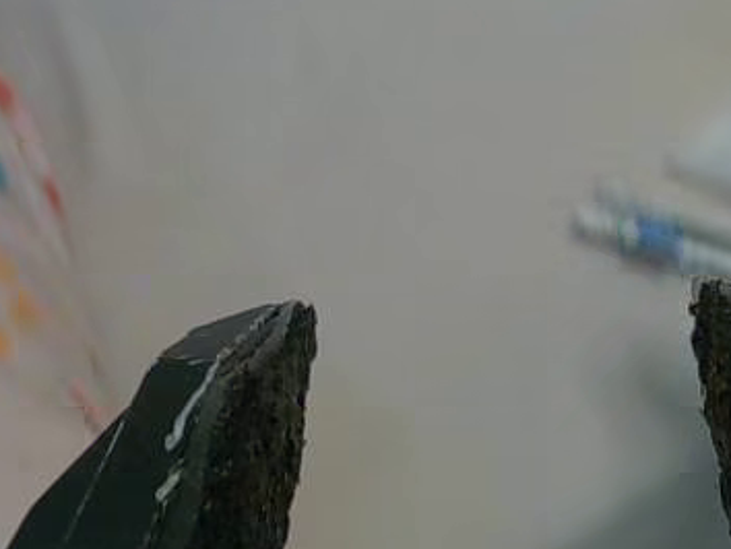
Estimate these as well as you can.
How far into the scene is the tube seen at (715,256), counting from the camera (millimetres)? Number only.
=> 418
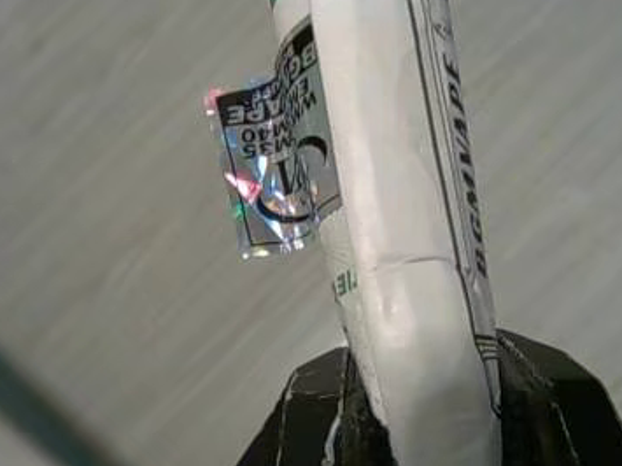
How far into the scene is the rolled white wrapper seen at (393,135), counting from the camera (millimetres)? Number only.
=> 74
